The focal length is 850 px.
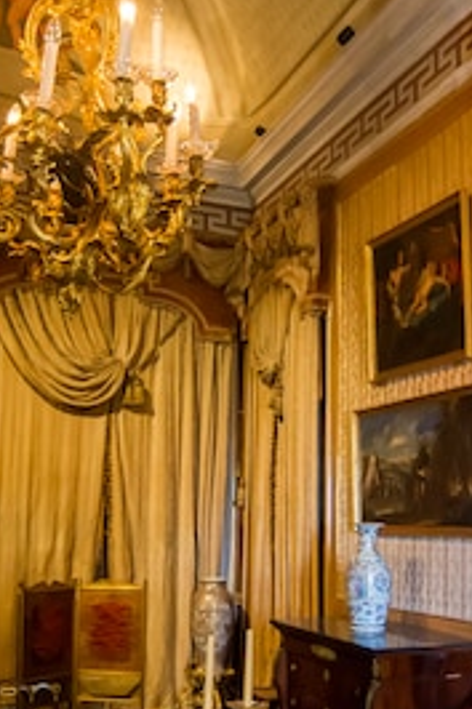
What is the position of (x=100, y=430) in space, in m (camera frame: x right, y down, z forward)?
(-1.18, 0.69, 7.39)

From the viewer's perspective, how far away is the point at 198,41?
24.9ft

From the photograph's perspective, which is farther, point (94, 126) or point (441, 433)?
point (441, 433)

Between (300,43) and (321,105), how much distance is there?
2.06ft

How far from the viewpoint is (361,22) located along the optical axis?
584 cm

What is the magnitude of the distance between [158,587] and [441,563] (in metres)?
3.29

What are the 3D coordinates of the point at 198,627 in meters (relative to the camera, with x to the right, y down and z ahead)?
(-0.32, 2.35, 7.04)

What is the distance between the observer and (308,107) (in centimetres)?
651

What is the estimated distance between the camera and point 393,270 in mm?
5481

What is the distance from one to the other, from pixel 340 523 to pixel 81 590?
2.04 m

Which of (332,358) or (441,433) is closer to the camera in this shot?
(441,433)

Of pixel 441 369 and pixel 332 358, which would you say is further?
pixel 332 358

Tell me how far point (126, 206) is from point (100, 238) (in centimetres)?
25

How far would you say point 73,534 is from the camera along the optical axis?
7163 mm

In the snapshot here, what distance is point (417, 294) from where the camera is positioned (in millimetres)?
5191

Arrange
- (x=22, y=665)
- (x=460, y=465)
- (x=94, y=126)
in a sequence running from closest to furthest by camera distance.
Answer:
(x=94, y=126)
(x=460, y=465)
(x=22, y=665)

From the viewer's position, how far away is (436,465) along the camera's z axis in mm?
4822

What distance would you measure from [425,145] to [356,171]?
895 mm

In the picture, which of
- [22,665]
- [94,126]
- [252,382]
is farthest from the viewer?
[252,382]

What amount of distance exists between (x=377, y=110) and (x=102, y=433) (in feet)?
11.4

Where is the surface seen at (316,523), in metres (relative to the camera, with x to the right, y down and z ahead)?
(0.59, 1.25, 6.08)

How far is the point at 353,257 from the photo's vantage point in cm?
604

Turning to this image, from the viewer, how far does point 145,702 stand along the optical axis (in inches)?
272
